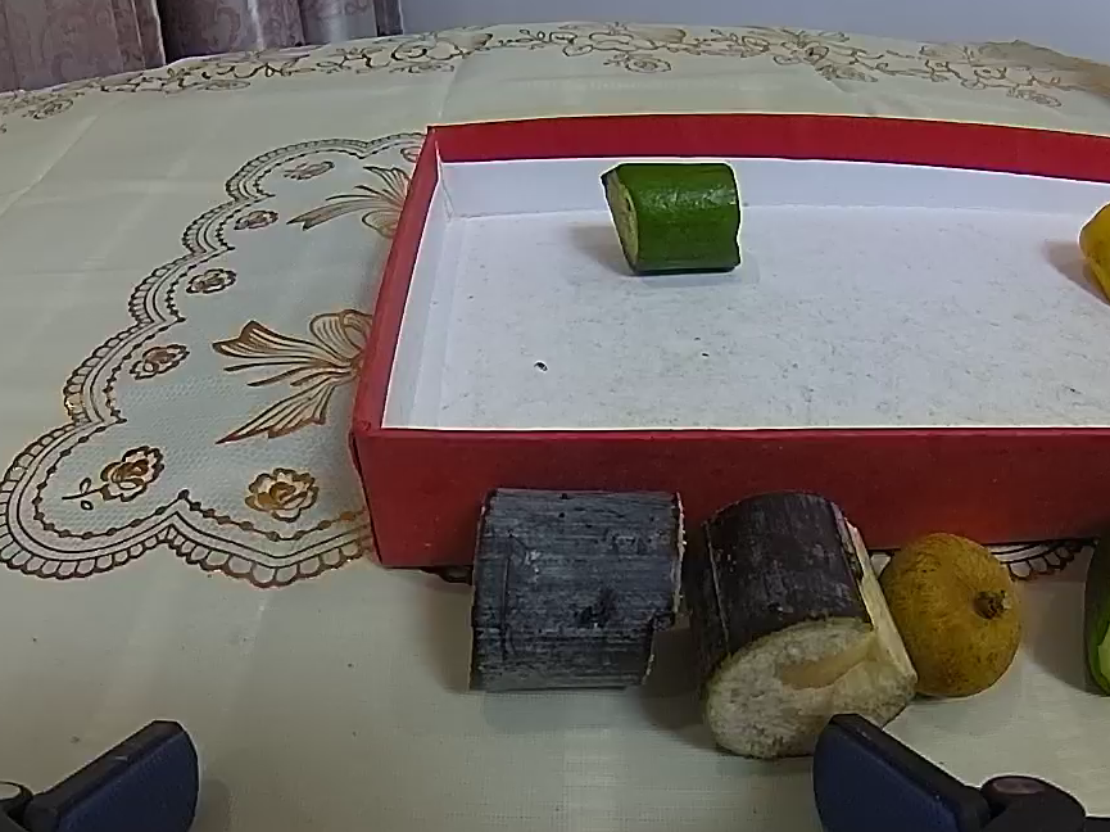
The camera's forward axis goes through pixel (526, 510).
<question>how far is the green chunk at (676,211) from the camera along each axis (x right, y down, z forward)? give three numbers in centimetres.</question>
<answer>(4.8, -8.3, 26.5)</answer>
